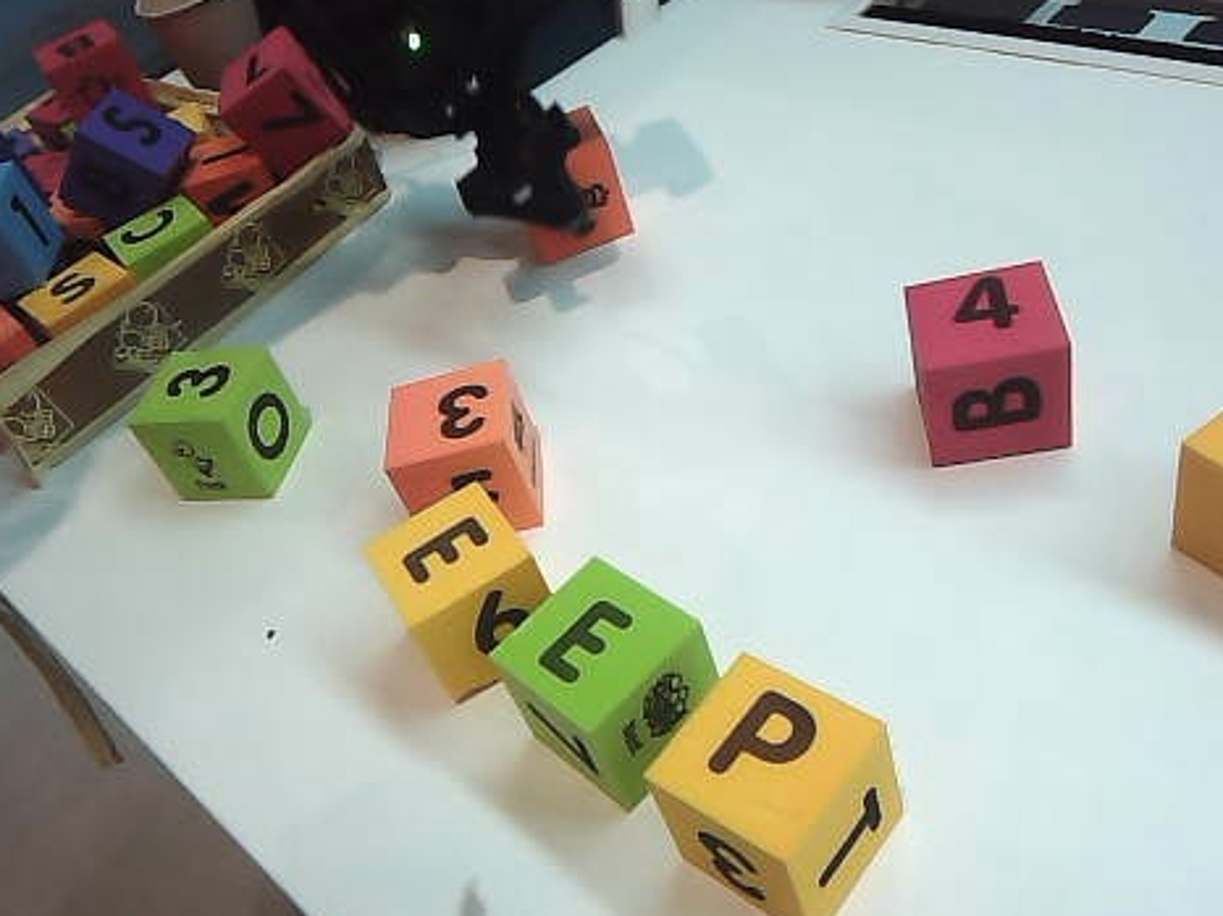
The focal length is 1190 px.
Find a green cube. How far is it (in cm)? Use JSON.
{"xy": [607, 665], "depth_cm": 37.2}
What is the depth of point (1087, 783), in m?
0.36
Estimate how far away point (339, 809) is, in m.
0.42
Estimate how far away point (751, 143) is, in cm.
65.6
